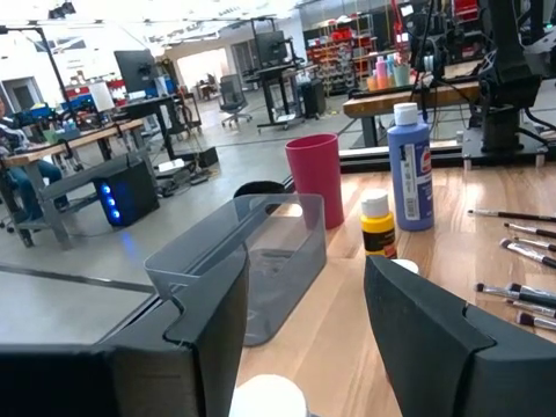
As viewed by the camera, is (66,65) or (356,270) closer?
(356,270)

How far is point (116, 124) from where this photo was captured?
131.60 inches

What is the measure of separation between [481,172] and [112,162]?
133.26 inches

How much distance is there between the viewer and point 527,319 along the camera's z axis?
31.2 cm

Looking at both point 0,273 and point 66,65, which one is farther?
point 66,65

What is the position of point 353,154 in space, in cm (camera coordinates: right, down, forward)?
(17.1, -12.1, 84.9)

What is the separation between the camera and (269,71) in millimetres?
5195

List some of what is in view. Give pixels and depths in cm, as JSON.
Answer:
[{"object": "seated person", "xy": [7, 132], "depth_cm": 280.8}]

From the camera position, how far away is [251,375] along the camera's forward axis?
324 mm

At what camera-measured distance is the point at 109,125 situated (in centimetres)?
332.1

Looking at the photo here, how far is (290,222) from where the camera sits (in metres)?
0.50

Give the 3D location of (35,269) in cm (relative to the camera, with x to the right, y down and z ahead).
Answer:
(-189.6, 47.5, 289.7)

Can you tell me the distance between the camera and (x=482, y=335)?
0.06 metres

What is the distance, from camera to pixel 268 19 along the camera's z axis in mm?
5208

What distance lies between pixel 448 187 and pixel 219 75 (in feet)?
17.31

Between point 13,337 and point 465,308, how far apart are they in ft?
8.49

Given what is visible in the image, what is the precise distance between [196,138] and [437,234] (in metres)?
5.25
